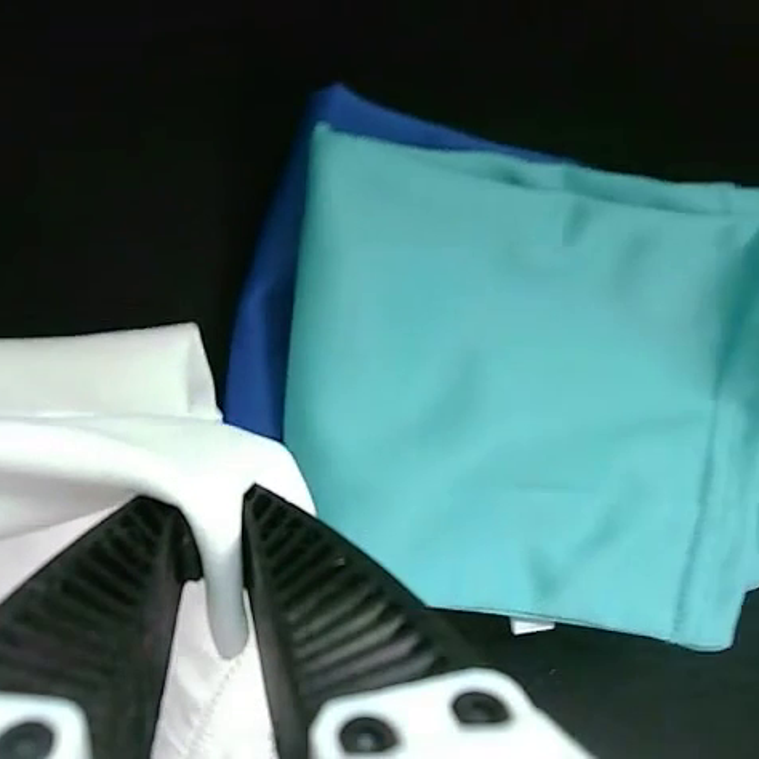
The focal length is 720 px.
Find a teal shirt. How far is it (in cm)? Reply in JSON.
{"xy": [511, 375], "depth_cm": 22.8}
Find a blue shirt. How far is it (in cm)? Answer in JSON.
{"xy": [271, 311], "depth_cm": 23.7}
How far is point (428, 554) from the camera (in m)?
0.218
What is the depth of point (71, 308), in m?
0.252
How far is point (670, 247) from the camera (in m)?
0.234
